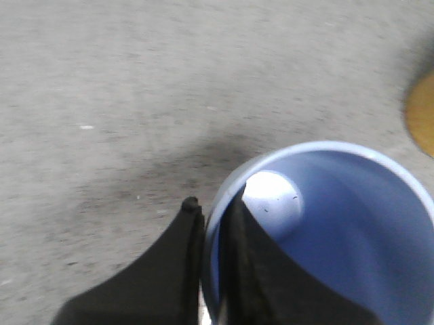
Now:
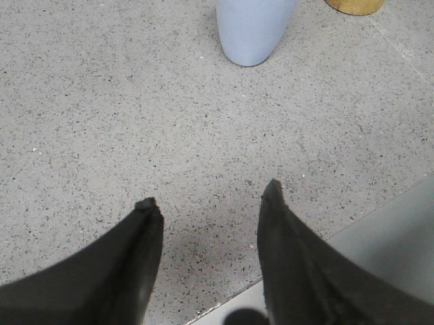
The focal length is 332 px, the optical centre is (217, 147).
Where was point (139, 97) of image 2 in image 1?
hidden
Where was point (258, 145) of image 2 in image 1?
out of view
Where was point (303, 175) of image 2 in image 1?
out of view
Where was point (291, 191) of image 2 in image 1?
out of view
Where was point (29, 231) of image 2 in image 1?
out of view
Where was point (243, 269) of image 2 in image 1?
out of view
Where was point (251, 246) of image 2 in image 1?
out of view
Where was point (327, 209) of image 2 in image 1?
out of view
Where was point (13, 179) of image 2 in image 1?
out of view
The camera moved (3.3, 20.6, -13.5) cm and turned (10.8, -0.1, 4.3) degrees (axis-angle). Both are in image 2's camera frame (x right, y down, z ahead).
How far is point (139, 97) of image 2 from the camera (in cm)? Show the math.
Same point in image 1: hidden, so can't triangulate
Estimated depth ≈ 34.3 cm
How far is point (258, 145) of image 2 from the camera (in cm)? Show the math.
Same point in image 1: out of view, so can't triangulate
Estimated depth ≈ 32.7 cm
